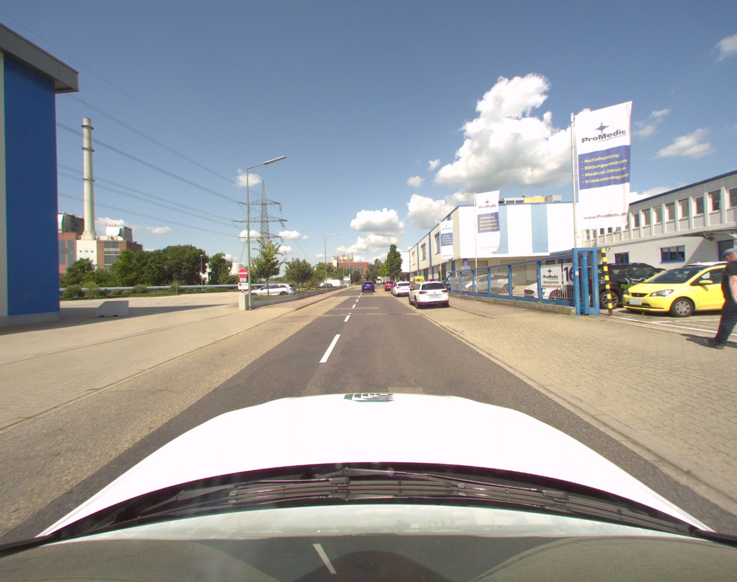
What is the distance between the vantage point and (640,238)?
28063 millimetres

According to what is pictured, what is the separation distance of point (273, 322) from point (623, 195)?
44.0 ft

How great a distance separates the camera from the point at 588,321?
8.48 metres

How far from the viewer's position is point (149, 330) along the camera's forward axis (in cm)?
1090

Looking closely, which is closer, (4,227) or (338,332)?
(338,332)

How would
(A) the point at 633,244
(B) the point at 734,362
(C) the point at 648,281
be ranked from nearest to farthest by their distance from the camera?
(B) the point at 734,362 < (C) the point at 648,281 < (A) the point at 633,244

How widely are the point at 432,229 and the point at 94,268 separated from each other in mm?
84474

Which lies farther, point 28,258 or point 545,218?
point 545,218

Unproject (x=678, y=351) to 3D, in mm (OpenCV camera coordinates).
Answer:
(5363, 1020, 5341)

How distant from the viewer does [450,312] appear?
13978mm

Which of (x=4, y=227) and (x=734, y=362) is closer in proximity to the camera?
(x=734, y=362)

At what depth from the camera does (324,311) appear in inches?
630

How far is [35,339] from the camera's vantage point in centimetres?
937

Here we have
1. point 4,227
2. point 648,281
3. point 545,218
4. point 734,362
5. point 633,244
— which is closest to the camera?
point 734,362

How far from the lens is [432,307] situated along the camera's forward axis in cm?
1708

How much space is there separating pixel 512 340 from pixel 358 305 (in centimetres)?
1258

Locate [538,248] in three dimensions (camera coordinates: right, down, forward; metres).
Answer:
(21.16, -5.22, 37.62)

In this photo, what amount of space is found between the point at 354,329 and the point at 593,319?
6977 mm

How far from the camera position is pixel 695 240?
921 inches

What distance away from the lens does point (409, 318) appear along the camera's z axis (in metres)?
12.3

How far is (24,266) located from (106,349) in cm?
1093

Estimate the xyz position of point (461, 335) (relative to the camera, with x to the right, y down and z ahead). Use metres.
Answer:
(2.62, 1.23, 8.67)

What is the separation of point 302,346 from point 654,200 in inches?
1341
